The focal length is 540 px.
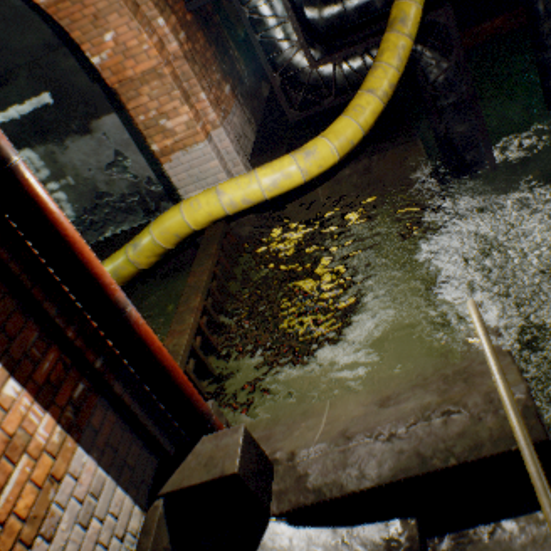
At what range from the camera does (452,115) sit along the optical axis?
25.1ft

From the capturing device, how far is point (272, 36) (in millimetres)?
7315

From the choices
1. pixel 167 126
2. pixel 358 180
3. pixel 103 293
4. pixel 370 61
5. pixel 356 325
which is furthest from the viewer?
pixel 370 61

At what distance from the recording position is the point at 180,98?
20.2 ft

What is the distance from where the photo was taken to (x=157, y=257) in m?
7.05

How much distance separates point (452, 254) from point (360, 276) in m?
1.28

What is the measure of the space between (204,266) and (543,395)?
6218mm

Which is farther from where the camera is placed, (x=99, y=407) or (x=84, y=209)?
(x=84, y=209)

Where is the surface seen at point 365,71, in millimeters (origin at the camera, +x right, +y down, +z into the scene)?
(1334, -3017, 7493)

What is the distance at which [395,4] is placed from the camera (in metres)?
6.68

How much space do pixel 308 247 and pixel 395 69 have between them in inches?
102

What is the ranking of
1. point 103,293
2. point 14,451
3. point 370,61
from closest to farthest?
point 14,451 < point 103,293 < point 370,61

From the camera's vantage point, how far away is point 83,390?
10.7ft

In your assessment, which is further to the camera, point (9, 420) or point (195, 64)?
point (195, 64)

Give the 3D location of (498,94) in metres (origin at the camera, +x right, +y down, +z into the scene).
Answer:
(6.12, -4.96, 13.66)

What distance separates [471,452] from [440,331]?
1.43m

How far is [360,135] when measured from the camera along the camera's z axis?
657 cm

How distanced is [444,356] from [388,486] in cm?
126

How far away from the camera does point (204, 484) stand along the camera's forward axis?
3.39 m

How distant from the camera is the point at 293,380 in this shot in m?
4.87

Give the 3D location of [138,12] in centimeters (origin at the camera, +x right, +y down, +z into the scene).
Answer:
(-145, -284, 565)

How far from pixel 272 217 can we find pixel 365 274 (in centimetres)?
178

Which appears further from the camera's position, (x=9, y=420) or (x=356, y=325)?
(x=356, y=325)
